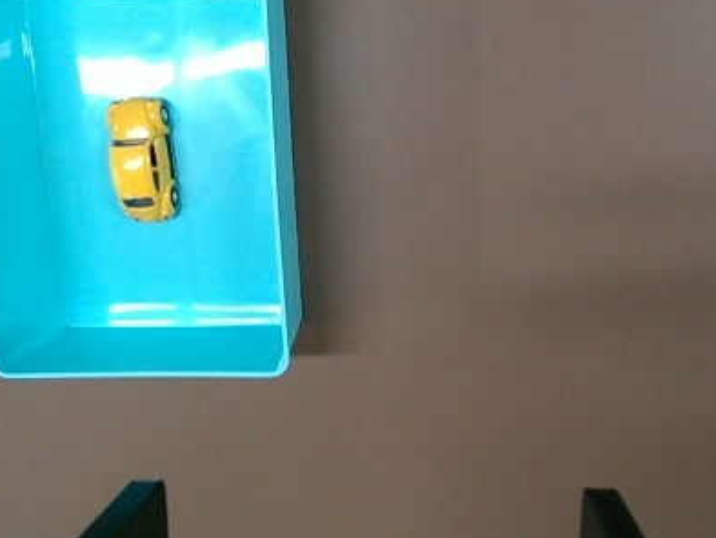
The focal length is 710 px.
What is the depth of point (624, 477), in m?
0.662
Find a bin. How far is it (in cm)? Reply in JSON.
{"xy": [278, 166], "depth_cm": 53.2}
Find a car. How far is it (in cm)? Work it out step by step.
Location: (140, 157)
Endpoints: (133, 98), (148, 221)
Size in the image = √((148 − 133)² + (221 − 98)²) = 124 px
True size ≈ 10.2 cm
Depth = focal length × true size / size in the image = 710 × 10.2 / 124 = 58.4 cm
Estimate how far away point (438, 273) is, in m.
0.625
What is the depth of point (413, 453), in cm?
66.3
